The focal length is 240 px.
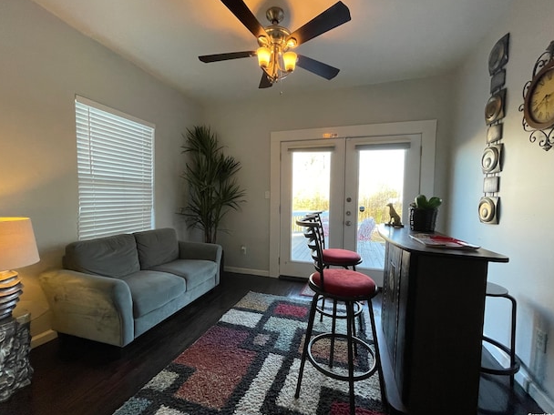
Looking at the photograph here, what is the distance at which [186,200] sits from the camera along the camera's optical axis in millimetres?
3843

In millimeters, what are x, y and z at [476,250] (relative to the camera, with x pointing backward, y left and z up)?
(-1208, -995, -217)

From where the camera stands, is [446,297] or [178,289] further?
[178,289]

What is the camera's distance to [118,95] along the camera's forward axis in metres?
2.69

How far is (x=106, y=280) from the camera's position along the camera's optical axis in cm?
185

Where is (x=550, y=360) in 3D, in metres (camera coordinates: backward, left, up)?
(-1.38, -1.57, -0.88)

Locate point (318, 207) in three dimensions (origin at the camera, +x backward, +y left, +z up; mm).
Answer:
(-3511, -600, 5)

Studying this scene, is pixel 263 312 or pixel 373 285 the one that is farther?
pixel 263 312

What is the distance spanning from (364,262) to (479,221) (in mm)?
1487

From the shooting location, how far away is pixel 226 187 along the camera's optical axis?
3823 millimetres

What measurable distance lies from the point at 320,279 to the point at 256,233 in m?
2.44

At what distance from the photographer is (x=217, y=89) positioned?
3.45 metres

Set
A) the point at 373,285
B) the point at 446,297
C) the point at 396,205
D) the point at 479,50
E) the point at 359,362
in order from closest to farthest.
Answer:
the point at 446,297, the point at 373,285, the point at 359,362, the point at 479,50, the point at 396,205

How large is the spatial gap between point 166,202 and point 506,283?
147 inches

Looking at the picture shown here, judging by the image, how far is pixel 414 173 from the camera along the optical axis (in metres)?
3.10

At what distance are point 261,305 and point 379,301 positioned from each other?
1.40 metres

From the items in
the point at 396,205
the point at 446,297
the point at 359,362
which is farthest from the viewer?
the point at 396,205

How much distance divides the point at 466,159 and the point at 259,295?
2744 mm

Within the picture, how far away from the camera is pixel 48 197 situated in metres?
2.09

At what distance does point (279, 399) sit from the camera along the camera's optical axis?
1473 mm

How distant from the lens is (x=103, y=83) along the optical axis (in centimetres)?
252

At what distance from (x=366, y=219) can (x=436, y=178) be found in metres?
0.98

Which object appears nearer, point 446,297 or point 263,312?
point 446,297
